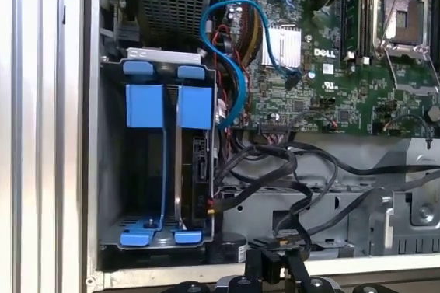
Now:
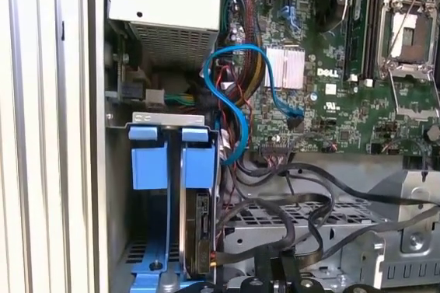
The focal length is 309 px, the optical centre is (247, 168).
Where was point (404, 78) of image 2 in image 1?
[400, 58]
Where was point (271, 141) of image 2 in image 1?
[270, 118]
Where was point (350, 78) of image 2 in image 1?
[347, 56]
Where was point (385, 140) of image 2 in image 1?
[386, 120]
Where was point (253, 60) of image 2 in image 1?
[250, 23]
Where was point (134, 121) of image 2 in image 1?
[129, 57]
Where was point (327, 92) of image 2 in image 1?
[325, 71]
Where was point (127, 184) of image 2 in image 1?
[122, 148]
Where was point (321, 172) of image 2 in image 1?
[322, 154]
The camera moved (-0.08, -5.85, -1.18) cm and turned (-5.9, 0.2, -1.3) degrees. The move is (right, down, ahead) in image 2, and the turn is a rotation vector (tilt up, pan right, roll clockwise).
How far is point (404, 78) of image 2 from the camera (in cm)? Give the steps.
Same point in image 1: (400, 58)
Lens distortion: small
Corrected for the turn = (400, 58) rotated by (5.9, -0.2, 1.3) degrees = (408, 25)
Shift in y = 25 - 78 = -53 px
Pixels from centre = 25 - 168 = -143 px
Depth = (focal length * move down - pixels from centre * move ahead) / shift = (309 * (-5.85) - (-143) * (-1.18)) / (-53) = (-1807.65 - 168.74) / (-53) = -1976.39 / (-53) = 37.3 cm
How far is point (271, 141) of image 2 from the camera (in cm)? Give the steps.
Same point in image 1: (270, 118)
Lens distortion: small
Corrected for the turn = (270, 118) rotated by (5.9, -0.2, 1.3) degrees = (271, 85)
Shift in y = 85 - 141 = -56 px
Pixels from centre = 85 - 168 = -83 px
Depth = (focal length * move down - pixels from centre * move ahead) / shift = (309 * (-5.85) - (-83) * (-1.18)) / (-56) = (-1807.65 - 97.94) / (-56) = -1905.59 / (-56) = 34.0 cm
